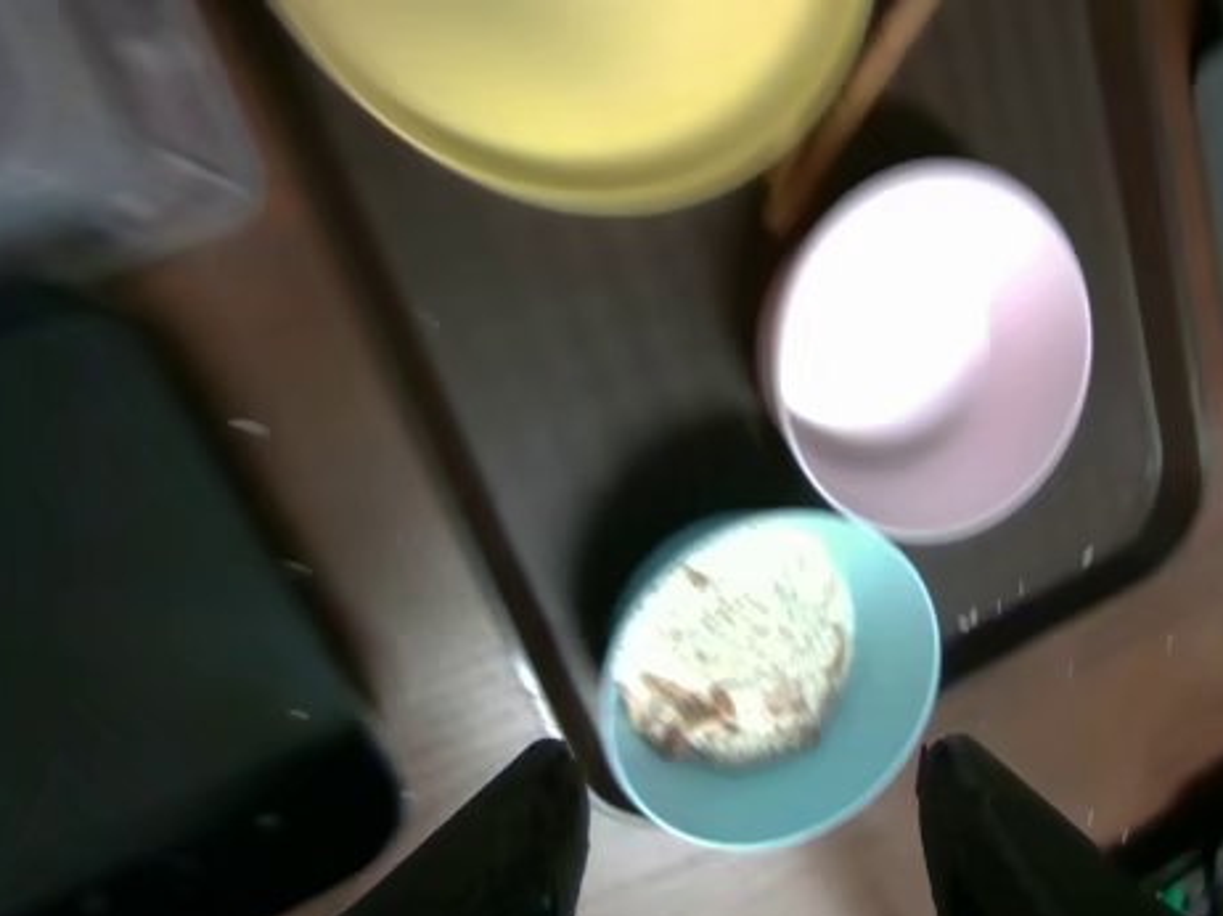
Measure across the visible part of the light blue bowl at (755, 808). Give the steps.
Real span ≈ 12.2 cm
Edge pixels: (769, 512), (769, 848)
Apparent span = 848 - 512 = 336 px
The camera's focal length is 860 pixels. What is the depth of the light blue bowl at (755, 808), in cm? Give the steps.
Depth = focal length × real span / apparent span = 860 × 12.2 / 336 = 31.2 cm
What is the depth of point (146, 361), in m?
0.244
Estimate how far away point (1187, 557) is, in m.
0.403
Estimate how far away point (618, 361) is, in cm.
29.1
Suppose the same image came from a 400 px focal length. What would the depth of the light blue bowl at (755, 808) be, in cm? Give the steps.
Depth = focal length × real span / apparent span = 400 × 12.2 / 336 = 14.5 cm
